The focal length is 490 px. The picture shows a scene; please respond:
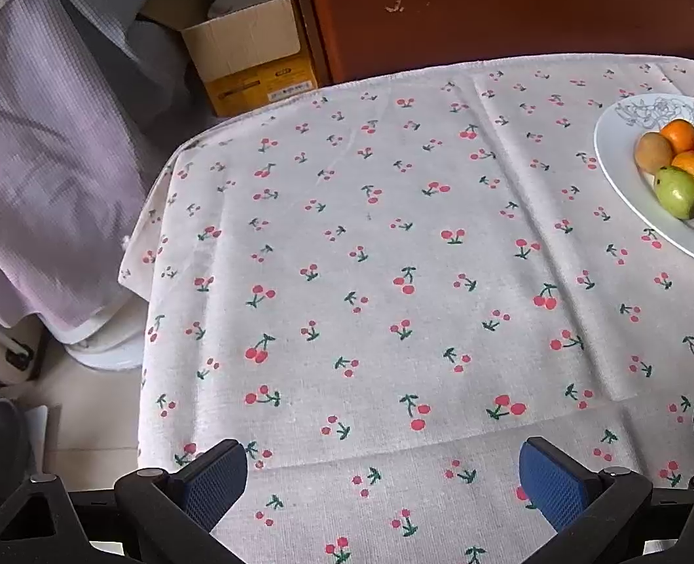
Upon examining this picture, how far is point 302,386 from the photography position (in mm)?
238

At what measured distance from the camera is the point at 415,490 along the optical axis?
0.195m

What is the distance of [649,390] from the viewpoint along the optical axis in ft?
0.653

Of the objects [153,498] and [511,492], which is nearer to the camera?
[153,498]

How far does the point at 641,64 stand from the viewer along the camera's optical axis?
0.375 metres

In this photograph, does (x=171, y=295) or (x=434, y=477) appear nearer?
(x=434, y=477)

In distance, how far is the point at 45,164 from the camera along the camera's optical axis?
0.453 m

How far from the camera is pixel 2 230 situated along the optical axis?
1.502 ft

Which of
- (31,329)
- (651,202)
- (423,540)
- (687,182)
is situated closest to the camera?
(423,540)

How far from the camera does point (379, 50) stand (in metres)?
0.390

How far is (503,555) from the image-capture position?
169 millimetres

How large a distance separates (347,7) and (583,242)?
0.264 metres

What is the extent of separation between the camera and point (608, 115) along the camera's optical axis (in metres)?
0.312

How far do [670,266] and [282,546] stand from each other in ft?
0.844

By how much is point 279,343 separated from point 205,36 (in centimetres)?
40.0

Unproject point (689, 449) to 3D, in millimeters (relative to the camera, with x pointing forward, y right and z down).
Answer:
(175, 158, 75)

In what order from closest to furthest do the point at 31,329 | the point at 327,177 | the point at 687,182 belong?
the point at 687,182, the point at 327,177, the point at 31,329

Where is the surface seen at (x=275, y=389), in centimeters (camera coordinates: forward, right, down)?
(24.0, -3.6, 5.4)

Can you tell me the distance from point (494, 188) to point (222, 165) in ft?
0.687

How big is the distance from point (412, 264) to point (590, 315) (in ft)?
0.338

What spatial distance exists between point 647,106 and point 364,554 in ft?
1.224

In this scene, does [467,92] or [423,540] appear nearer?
[423,540]

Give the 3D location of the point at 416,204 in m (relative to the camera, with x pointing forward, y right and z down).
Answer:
(0.307, 0.044, -0.050)
